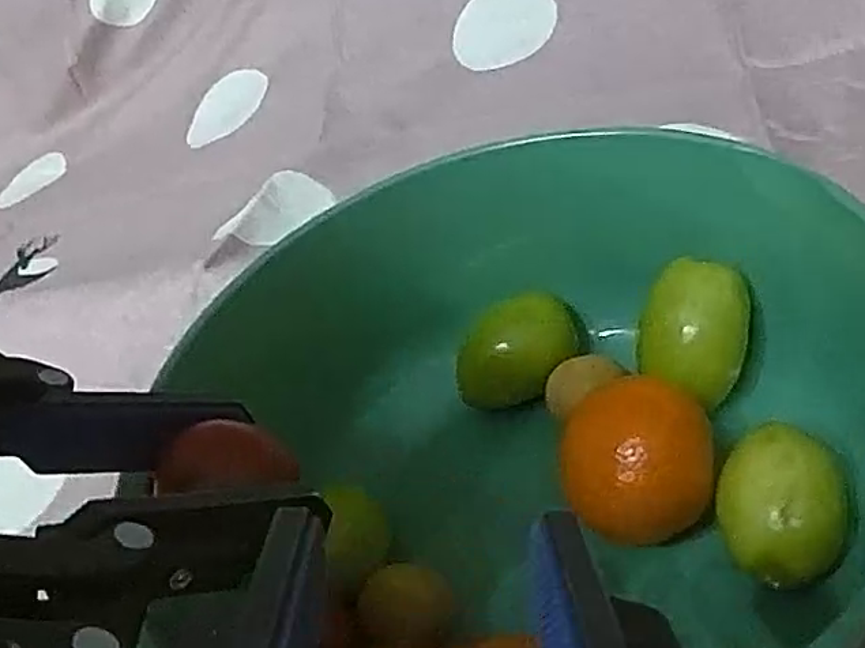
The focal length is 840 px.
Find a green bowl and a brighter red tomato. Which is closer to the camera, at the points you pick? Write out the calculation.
Green bowl: pixel (335, 336), depth: about 28.0 cm
Brighter red tomato: pixel (222, 454), depth: about 16.7 cm
Depths: 16.7 < 28.0
Closer to the camera: brighter red tomato
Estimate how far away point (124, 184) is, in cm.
54.6
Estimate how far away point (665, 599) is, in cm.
21.3
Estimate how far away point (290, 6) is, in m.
0.559
